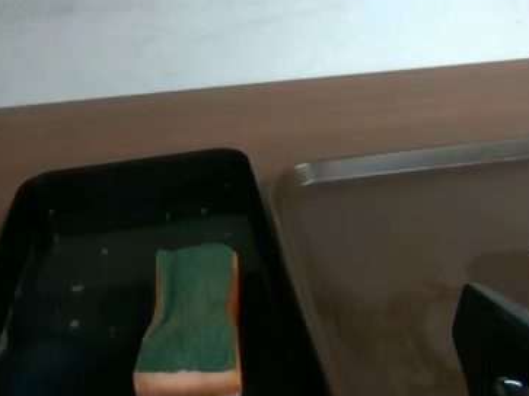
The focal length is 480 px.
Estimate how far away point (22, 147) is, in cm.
52.2
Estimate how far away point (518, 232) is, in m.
0.35
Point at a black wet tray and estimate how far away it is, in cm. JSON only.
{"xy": [96, 216], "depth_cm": 39.5}
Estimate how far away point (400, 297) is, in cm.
30.4
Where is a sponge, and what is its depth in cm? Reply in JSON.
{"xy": [187, 370], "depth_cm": 23.8}
